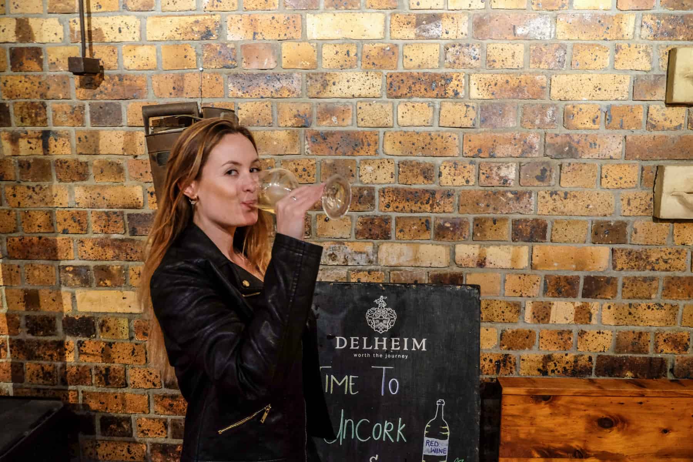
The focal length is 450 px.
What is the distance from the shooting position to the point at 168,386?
1.72 meters

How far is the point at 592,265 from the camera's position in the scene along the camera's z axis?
159 centimetres

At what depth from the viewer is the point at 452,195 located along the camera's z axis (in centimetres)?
158

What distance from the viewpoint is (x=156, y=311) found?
945 mm

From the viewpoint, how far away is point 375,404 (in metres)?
1.51

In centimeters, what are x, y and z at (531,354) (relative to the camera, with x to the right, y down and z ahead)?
(67, 45, 164)

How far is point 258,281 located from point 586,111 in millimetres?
1237

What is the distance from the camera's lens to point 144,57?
1582 millimetres

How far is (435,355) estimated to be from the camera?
150cm

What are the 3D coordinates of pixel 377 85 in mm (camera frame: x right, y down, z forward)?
(107, -501, 1544)

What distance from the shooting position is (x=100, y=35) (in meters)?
1.59

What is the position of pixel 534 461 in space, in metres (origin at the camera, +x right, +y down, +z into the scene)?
(0.65, 0.80, 1.55)

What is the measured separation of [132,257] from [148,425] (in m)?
0.66

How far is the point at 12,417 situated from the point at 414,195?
1.57m

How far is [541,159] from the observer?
5.09 ft

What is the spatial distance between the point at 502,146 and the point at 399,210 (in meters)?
0.42

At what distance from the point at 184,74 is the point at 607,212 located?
156 centimetres

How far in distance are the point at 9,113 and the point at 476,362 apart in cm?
188
